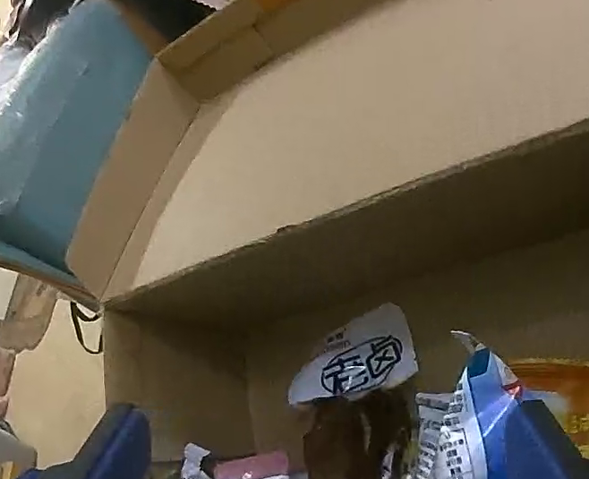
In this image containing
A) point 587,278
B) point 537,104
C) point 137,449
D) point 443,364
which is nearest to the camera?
point 137,449

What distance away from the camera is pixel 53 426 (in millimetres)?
1616

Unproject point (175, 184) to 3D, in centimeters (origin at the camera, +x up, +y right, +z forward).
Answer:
(3.0, -6.6, 30.1)

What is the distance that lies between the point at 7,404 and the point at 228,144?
7.271ft

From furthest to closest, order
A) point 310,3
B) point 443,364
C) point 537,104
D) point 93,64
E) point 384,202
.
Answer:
1. point 93,64
2. point 310,3
3. point 443,364
4. point 384,202
5. point 537,104

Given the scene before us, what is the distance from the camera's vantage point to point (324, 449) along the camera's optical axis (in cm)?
23.7

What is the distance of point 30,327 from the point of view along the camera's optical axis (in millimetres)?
2170

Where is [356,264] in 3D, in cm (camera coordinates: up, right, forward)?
(-1.1, 2.7, 24.1)

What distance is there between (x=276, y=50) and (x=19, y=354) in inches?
89.39

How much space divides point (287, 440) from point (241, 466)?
6.2 cm

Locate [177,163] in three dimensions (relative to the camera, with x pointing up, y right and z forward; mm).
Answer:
(46, -70, 324)

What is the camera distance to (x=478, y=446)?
0.138m

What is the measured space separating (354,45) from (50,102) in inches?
18.34

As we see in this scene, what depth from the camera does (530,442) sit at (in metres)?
0.095

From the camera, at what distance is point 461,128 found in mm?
173

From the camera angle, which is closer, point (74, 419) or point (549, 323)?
point (549, 323)

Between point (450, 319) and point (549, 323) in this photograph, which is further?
point (450, 319)

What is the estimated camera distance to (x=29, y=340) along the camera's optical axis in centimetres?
213.0

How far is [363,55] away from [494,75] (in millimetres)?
91

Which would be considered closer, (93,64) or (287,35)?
(287,35)

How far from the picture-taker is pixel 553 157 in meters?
0.157

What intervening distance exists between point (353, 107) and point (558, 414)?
149mm

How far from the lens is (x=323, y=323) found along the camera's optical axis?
0.305 meters
